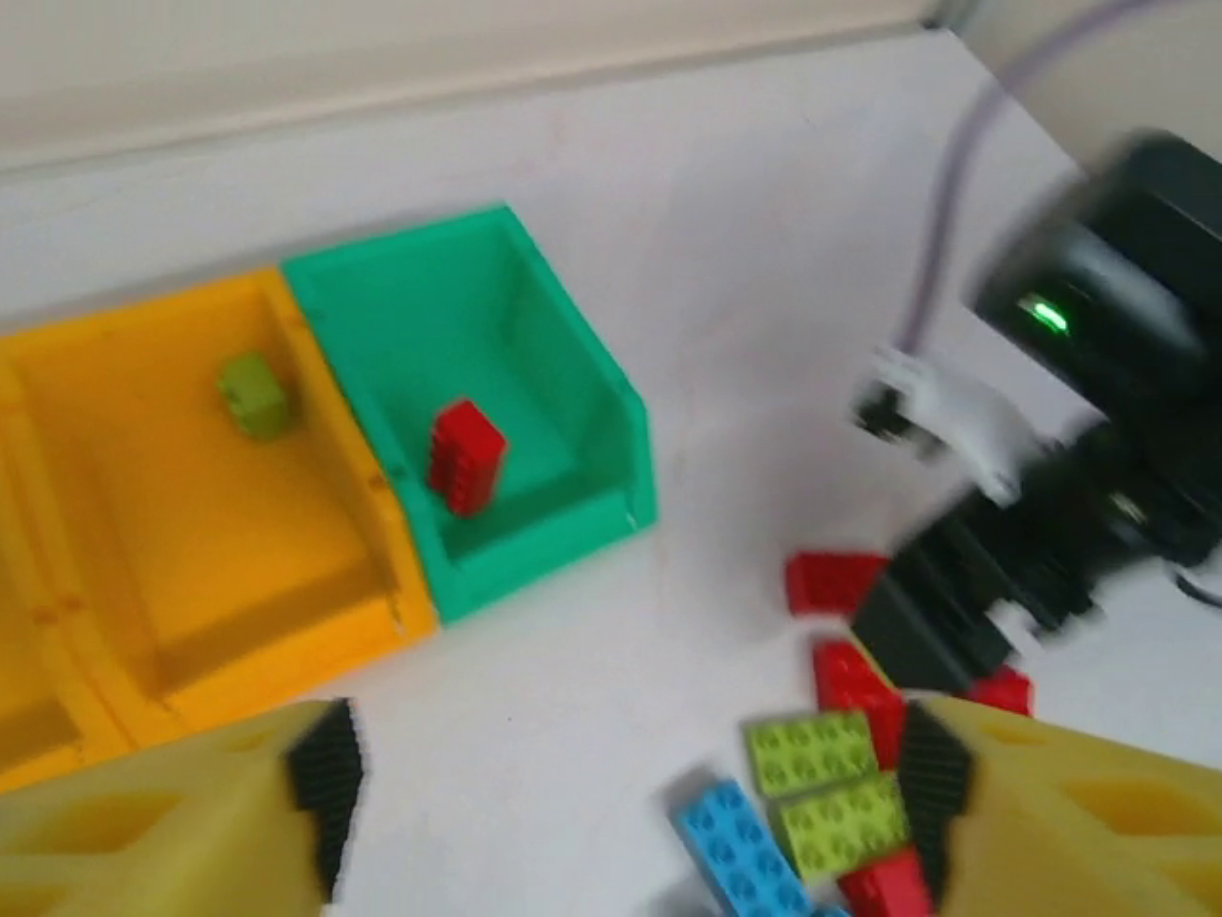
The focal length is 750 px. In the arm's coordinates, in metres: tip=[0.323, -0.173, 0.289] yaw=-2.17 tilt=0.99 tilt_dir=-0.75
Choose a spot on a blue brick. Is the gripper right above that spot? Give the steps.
Blue brick: pixel (736, 851)
Where the gripper would land: (482, 843)
Gap right in the picture: about 0.110 m
Gap up in the picture: about -0.003 m
Picture right, in the arm's axes = (cos(yaw), sin(yaw)) = (cos(-2.17), sin(-2.17)) = (-0.564, -0.826)
Picture up, in the arm's axes = (-sin(yaw), cos(yaw)) = (0.826, -0.564)
Move = gap right * picture right + gap up * picture up = 0.110 * (-0.564, -0.826) + (-0.003) * (0.826, -0.564) = (-0.065, -0.089) m
New position = tip + move = (0.323, -0.173) + (-0.065, -0.089) = (0.258, -0.262) m
Length of the move = sqrt((-0.065)^2 + (-0.089)^2) = 0.110 m
Lined up (within 0.02 m)? 0.110 >= 0.02, so no
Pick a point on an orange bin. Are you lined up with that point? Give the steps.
Orange bin: pixel (218, 572)
Where the gripper would land: (482, 843)
Gap right in the picture: about -0.132 m
Gap up in the picture: about 0.112 m
Picture right, in the arm's axes = (cos(yaw), sin(yaw)) = (cos(-2.17), sin(-2.17)) = (-0.564, -0.826)
Picture up, in the arm's axes = (-sin(yaw), cos(yaw)) = (0.826, -0.564)
Move = gap right * picture right + gap up * picture up = -0.132 * (-0.564, -0.826) + 0.112 * (0.826, -0.564) = (0.167, 0.046) m
New position = tip + move = (0.323, -0.173) + (0.167, 0.046) = (0.490, -0.127) m
Length of the move = sqrt(0.167^2 + 0.046^2) = 0.173 m
Lined up (within 0.02 m)? 0.173 >= 0.02, so no
